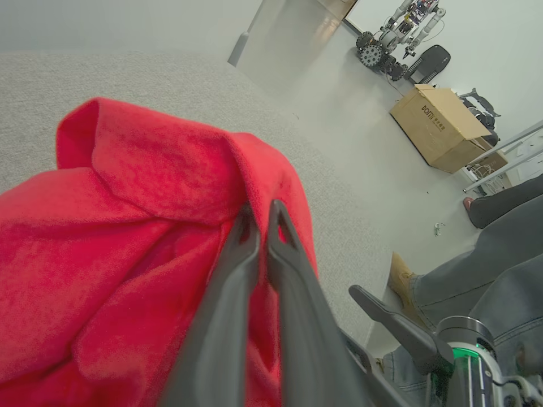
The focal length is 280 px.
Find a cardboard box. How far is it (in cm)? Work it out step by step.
Pixel: (434, 128)
Endpoints: (409, 91), (471, 160)
Apparent span = √((471 − 409)² + (160 − 91)²) = 93 px
Actual span ≈ 71.9 cm
Depth = focal length × actual span / apparent span = 280 × 71.9 / 93 = 216.5 cm
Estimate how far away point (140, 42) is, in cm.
70.4
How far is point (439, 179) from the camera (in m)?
2.05
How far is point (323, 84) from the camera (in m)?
2.10
